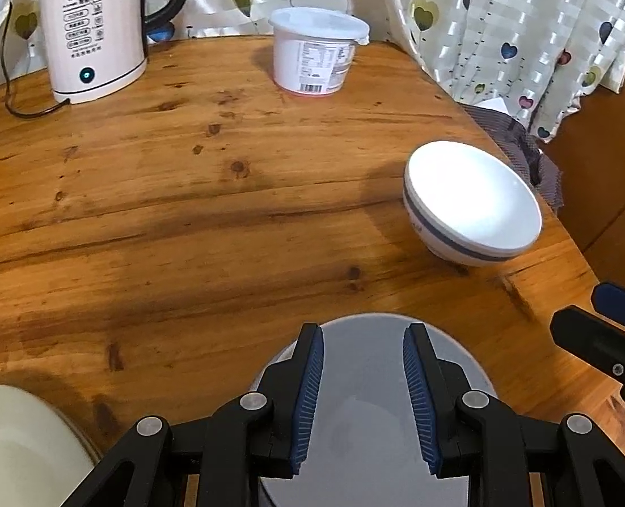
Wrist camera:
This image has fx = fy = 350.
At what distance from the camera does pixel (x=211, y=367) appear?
approx. 19.6 cm
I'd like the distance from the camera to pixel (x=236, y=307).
approx. 22.1 cm
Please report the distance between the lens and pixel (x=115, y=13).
approx. 28.3 cm
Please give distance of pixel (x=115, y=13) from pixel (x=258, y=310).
approx. 37.4 cm
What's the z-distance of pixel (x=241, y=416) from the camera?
approx. 7.6 cm
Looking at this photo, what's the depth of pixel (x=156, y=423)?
approx. 7.3 cm
